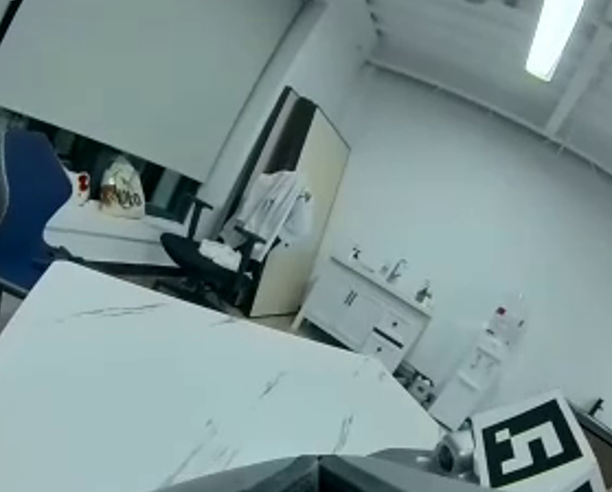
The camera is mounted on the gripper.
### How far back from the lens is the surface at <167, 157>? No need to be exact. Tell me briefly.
Close to 2.4 m.

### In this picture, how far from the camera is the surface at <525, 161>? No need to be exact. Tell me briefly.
I'd estimate 2.9 m.

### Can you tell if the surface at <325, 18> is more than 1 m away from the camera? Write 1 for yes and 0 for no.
1

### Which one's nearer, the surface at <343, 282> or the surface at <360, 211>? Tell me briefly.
The surface at <343, 282>, by the look of it.

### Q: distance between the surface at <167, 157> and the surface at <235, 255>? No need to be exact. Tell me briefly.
The distance is about 0.9 m.

